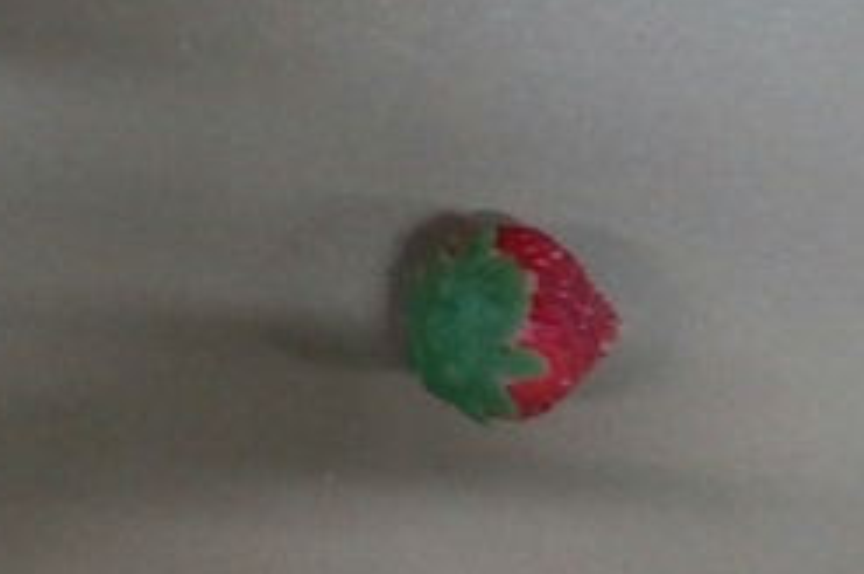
(1) For a 2 centimetres opening, is the small red strawberry at (512, 320) narrow enough?
Solution: No
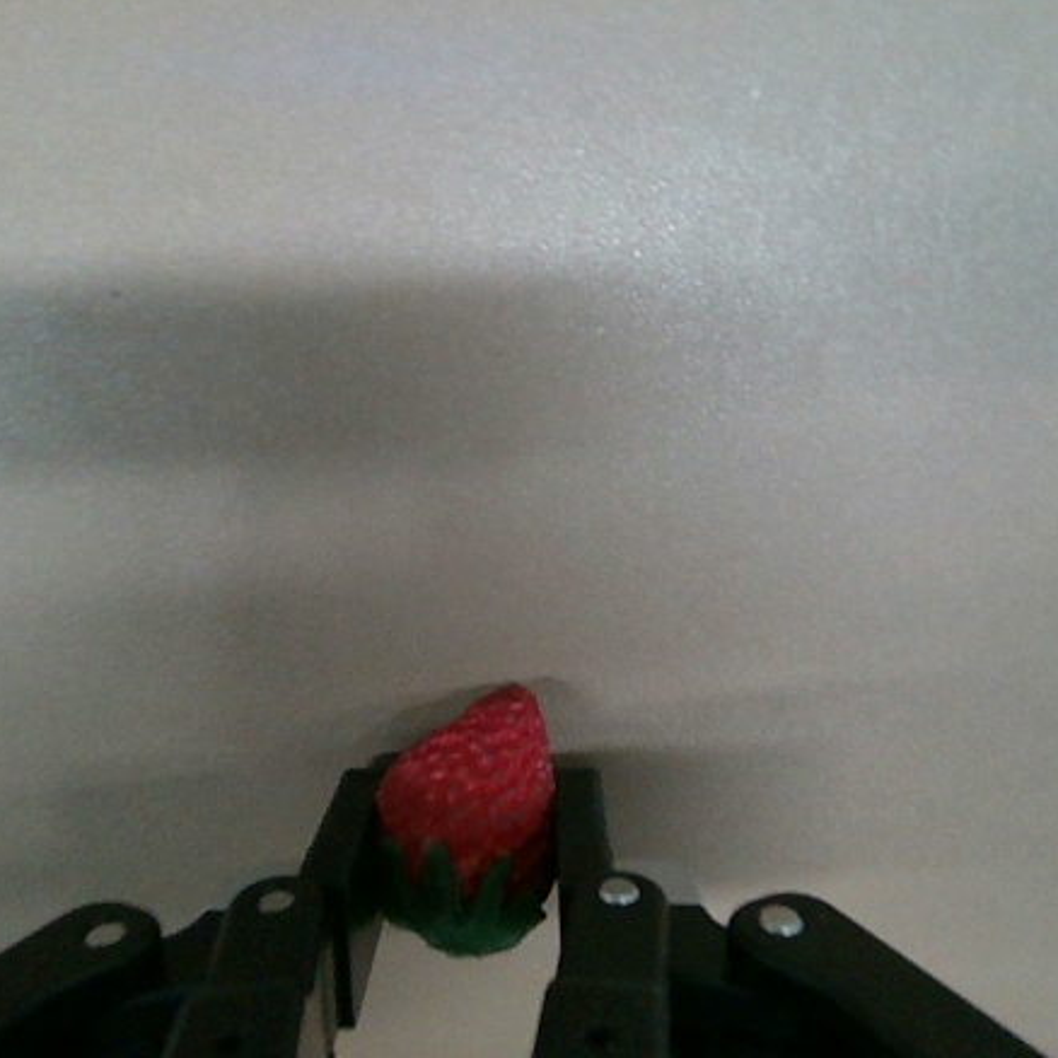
(2) For a 5 centimetres opening, is the strawberry narrow enough?
Solution: Yes
